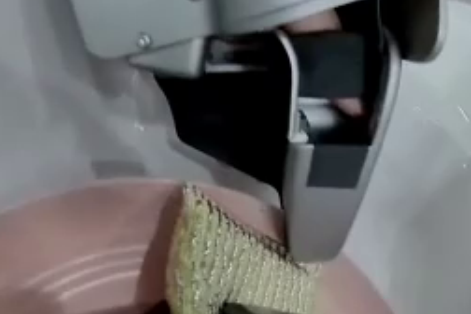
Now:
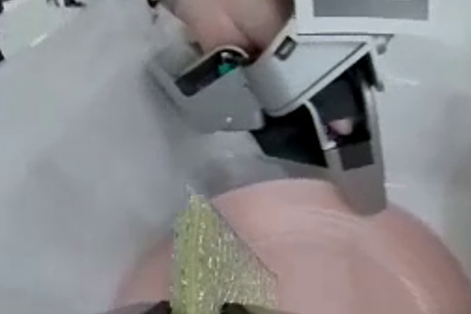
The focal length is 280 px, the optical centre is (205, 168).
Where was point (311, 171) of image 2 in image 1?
[246, 183]
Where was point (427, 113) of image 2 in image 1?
[400, 145]
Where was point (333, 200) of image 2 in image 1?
[274, 226]
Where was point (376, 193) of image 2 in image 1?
[336, 234]
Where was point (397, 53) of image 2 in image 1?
hidden
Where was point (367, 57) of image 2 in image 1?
out of view
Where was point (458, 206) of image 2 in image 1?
[412, 262]
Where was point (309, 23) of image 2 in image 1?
out of view
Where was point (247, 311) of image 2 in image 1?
on the gripper
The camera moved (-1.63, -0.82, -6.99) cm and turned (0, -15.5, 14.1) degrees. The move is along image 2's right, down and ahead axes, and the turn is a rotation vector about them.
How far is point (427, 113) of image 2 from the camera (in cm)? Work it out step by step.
Same point in image 1: (400, 145)
Lens distortion: too large to triangulate
Depth ≈ 21.0 cm
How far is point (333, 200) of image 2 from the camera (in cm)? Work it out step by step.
Same point in image 1: (274, 226)
Lens distortion: too large to triangulate
Depth ≈ 19.4 cm
